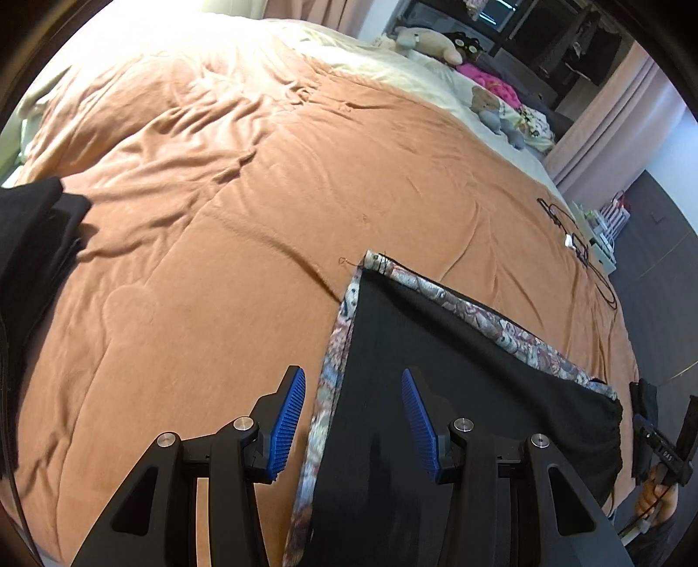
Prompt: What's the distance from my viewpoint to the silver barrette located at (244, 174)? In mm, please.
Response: Not visible.

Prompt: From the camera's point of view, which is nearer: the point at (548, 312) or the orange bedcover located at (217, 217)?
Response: The orange bedcover located at (217, 217).

